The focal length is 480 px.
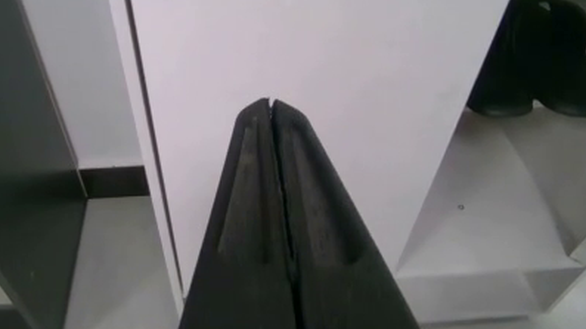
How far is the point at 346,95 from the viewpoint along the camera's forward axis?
356 millimetres

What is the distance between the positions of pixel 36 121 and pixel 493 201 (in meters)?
0.606

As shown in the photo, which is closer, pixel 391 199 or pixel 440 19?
pixel 440 19

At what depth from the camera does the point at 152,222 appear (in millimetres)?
788

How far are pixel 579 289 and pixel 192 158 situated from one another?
0.655 meters

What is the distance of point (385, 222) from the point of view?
0.494 metres

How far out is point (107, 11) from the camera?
0.566 metres

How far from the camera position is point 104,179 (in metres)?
0.782

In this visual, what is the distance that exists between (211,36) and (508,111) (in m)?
0.307

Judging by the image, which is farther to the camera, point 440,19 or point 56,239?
point 56,239

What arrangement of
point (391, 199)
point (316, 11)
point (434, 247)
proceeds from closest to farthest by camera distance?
1. point (316, 11)
2. point (391, 199)
3. point (434, 247)

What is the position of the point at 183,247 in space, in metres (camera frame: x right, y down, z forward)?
(-0.108, 0.081, 0.471)

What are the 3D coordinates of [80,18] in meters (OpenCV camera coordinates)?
(-0.264, -0.181, 0.568)

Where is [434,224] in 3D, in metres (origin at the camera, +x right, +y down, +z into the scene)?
(0.177, 0.077, 0.658)

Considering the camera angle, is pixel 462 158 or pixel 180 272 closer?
pixel 180 272

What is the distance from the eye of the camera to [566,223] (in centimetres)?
64.7

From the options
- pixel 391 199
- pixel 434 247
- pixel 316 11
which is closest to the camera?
pixel 316 11

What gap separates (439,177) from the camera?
2.303 ft

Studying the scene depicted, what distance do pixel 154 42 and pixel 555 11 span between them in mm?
459

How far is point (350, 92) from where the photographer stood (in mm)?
355

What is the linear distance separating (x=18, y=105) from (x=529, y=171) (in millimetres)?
673

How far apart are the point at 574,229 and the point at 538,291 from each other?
0.427 ft

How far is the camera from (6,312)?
1.756 feet
